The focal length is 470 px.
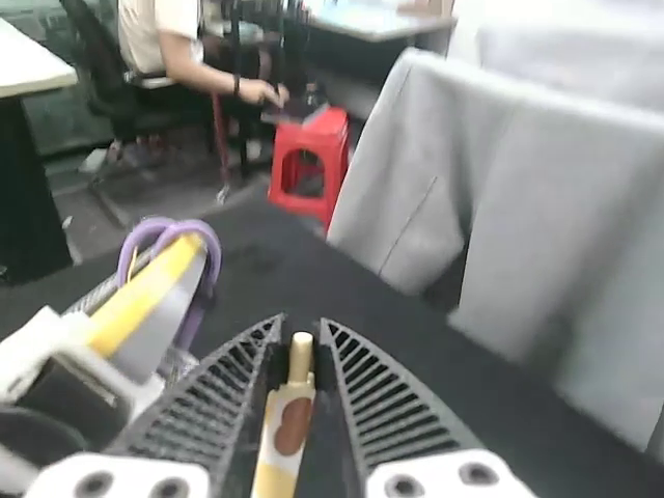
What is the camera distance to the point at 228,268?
0.63 meters

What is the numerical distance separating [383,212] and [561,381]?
0.33 metres

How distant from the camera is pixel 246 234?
26.95 inches

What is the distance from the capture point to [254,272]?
24.47 inches

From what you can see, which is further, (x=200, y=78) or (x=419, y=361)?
(x=200, y=78)

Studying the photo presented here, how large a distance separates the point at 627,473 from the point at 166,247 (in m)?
0.47

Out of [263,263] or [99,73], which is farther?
[99,73]

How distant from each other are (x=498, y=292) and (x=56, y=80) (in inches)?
48.67

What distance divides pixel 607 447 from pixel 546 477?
0.259 ft

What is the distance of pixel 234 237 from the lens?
679 mm

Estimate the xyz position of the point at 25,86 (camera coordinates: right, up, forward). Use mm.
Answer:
(-768, 401, 1203)

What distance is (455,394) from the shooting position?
19.43 inches

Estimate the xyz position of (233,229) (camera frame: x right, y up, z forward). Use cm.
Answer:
(-13.6, 2.0, 69.4)

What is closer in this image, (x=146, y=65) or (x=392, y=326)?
(x=392, y=326)

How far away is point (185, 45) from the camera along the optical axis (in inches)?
65.37

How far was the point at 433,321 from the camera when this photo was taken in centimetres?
57.7

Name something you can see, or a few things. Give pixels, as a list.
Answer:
- red stool (309,160)

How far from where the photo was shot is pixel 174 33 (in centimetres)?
163.0
